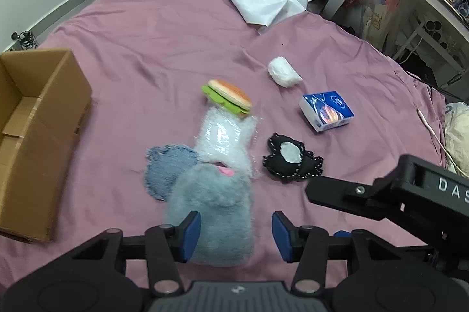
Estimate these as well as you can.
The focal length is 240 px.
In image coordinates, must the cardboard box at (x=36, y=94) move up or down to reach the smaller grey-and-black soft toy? down
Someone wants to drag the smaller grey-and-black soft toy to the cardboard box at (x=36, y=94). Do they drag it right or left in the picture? left
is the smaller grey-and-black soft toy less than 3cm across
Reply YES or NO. NO
